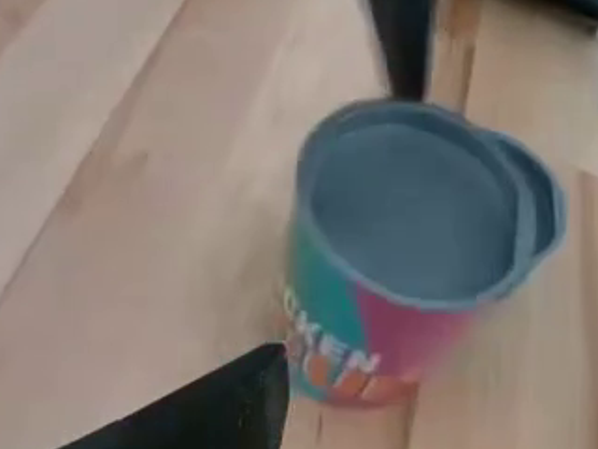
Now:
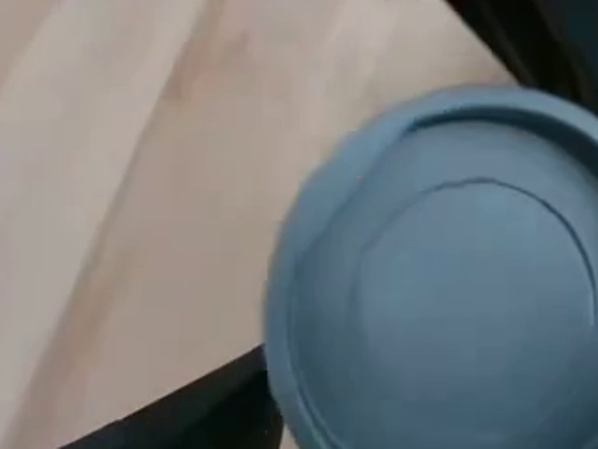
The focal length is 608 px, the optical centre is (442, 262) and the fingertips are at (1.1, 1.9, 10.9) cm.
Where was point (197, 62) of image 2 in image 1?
[97, 172]
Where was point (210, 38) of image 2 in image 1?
[113, 149]
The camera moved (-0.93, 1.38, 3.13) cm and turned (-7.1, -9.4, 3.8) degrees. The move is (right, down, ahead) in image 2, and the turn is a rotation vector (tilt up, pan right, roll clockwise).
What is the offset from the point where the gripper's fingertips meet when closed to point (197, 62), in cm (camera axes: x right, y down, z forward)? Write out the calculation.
Same point in image 1: (97, 172)
Lens distortion: small
With the camera's turn undone = (97, 172) rotated by (7.1, 9.4, -3.8) degrees = (205, 122)
Disparity in y = 122 - 62 = 60 px
Pixels from centre = 122 - 262 = -140 px
Depth = (focal length * move down - pixels from centre * move ahead) / disparity = (608 * 1.38 - (-140) * 3.13) / 60 = (839.04 - (-438.2)) / 60 = 1277.24 / 60 = 21.3 cm
Right of the camera = (x - centre x) * depth / focal length = (197 - 442) * 21.3 / 608 = -8.6 cm
Down from the camera = (y - centre y) * depth / focal length = (62 - 262) * 21.3 / 608 = -7.0 cm
From the fingertips = (right, down, depth) - fingertips = (-8.6, -7.0, 21.3) - (1.1, 1.9, 10.9) = (-9.7, -8.9, 10.4) cm
Between the fingers? no
